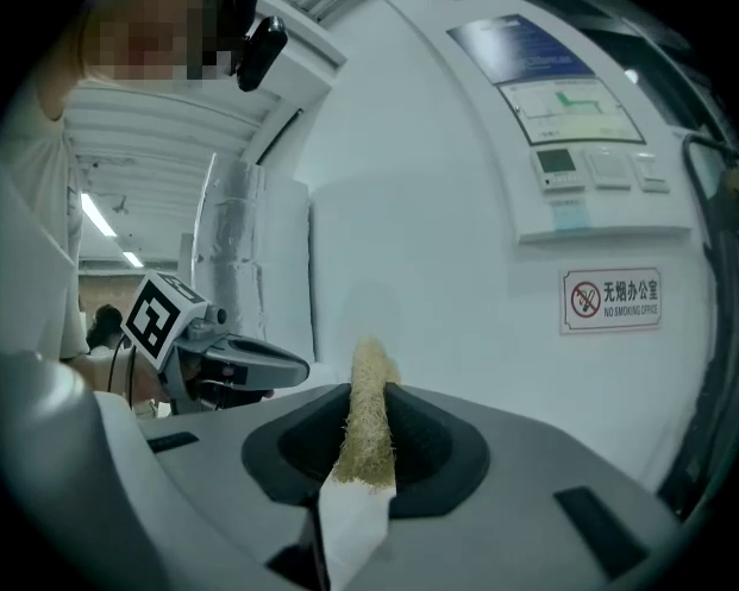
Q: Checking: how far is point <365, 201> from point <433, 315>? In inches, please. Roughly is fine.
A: 15 inches.
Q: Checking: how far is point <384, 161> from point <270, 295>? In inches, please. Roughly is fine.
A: 20 inches.
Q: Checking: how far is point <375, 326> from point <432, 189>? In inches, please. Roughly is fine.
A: 15 inches.
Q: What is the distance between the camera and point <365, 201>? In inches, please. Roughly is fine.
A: 19 inches.
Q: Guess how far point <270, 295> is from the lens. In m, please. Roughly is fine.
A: 0.49 meters.
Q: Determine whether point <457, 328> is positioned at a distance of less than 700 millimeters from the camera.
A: Yes.
